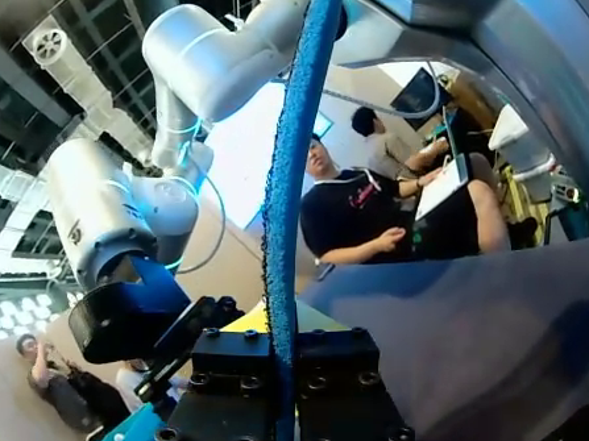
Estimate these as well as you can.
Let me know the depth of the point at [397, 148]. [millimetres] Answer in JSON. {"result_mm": 1802}
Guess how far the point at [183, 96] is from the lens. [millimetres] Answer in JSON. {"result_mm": 339}
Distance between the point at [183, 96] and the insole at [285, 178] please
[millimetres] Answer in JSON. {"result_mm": 350}
